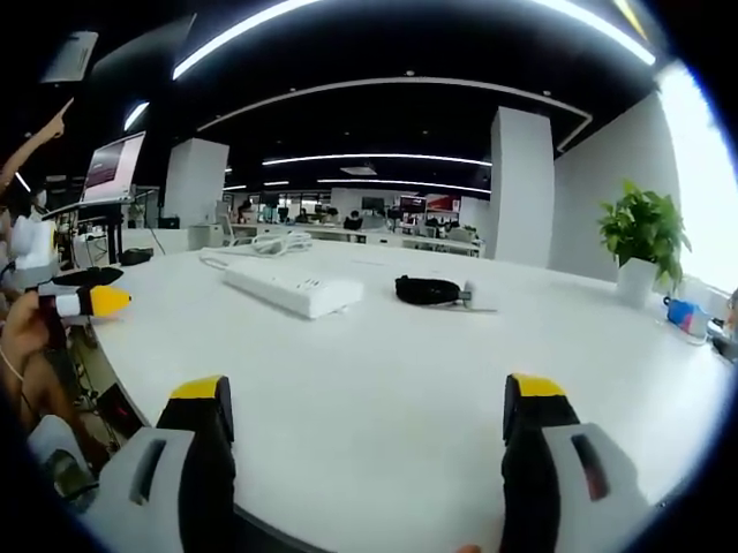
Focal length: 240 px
Give me the direct distance from the charger located at (x=429, y=290) to the worktop located at (x=381, y=369). Round it.
Approximately 6 in.

Between the power strip located at (x=293, y=289) and the worktop located at (x=381, y=369), which is nearer the lens?
The worktop.

In this photo, does the charger located at (x=429, y=290) lie less than 8.2 in from the point the shot was taken from?
No.

Give me the range from the camera to the point at (x=313, y=287). Round it.
Approximately 10 in.

Any idea how far the point at (x=534, y=248) is from the point at (x=313, y=287)? Round it.
Approximately 114 in.

Between the power strip located at (x=293, y=289) and the point at (x=171, y=221), what's the distance? Round it.
Approximately 188 in.

